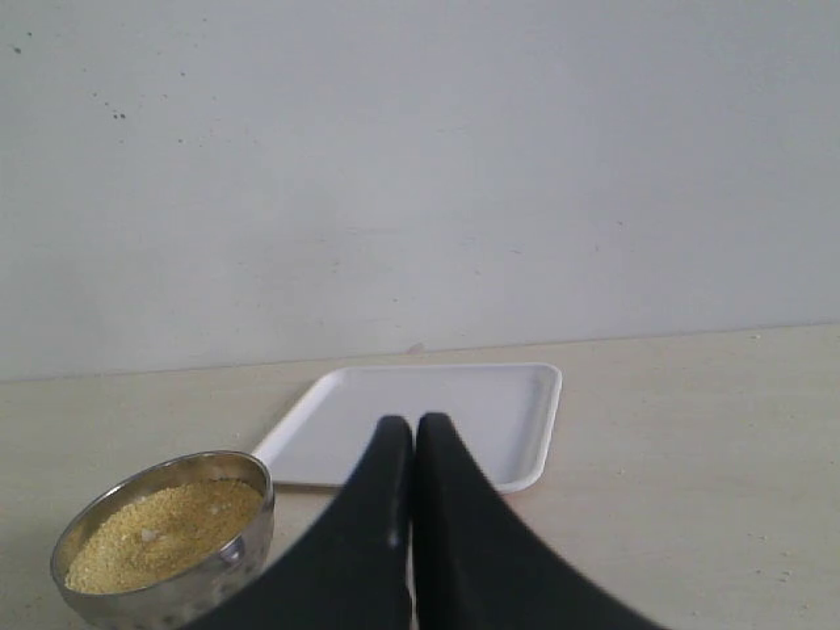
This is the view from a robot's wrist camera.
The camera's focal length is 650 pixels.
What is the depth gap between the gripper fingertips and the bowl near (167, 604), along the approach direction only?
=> 0.187 m
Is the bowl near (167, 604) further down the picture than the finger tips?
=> yes
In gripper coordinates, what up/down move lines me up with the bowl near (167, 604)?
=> down by 0.228 m
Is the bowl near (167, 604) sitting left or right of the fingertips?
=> left
